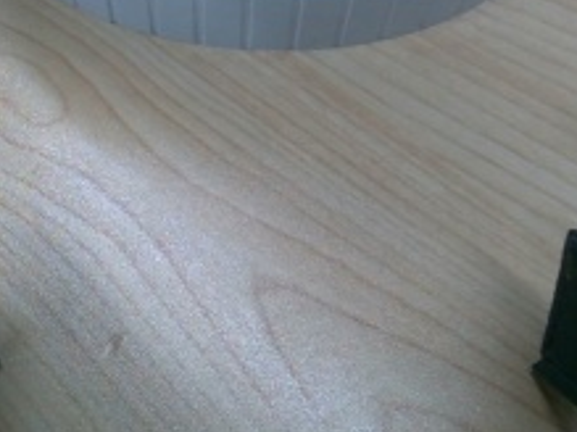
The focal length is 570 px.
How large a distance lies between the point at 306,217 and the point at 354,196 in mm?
10

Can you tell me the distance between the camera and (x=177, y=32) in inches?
4.78

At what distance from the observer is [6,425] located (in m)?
0.09

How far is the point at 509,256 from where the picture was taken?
0.354 ft

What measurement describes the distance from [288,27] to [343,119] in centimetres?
2.3

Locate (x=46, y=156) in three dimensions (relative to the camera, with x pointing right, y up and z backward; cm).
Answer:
(-4.7, 1.2, -10.7)

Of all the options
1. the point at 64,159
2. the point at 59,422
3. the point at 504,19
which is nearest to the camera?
the point at 59,422

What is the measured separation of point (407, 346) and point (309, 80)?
0.189 ft

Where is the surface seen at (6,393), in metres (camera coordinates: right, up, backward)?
(-0.045, -0.029, -0.087)

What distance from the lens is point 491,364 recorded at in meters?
0.10

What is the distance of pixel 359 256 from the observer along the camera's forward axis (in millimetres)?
105

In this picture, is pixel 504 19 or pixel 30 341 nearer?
pixel 30 341

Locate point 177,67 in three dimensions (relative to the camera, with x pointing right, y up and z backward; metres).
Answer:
(-0.024, 0.032, -0.120)

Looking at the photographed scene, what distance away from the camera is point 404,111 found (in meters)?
0.12

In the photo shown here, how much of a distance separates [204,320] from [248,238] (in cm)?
1.7

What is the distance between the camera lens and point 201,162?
110 mm

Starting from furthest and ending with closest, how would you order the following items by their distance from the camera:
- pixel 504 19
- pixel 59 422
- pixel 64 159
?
pixel 504 19
pixel 64 159
pixel 59 422

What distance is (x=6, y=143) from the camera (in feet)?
0.35

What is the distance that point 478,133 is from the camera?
120 millimetres

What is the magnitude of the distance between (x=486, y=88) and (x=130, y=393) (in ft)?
0.31

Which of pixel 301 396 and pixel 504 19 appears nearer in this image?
pixel 301 396

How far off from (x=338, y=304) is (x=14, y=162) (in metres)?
0.07

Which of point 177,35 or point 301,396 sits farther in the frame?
point 177,35
